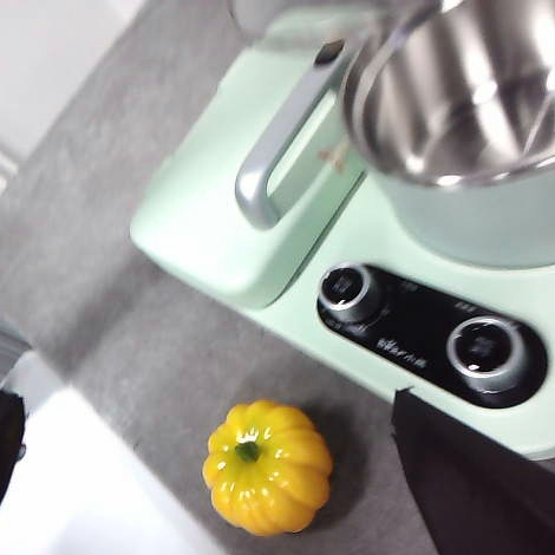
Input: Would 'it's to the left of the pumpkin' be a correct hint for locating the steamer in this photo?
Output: no
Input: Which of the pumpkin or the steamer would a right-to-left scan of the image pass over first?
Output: the steamer
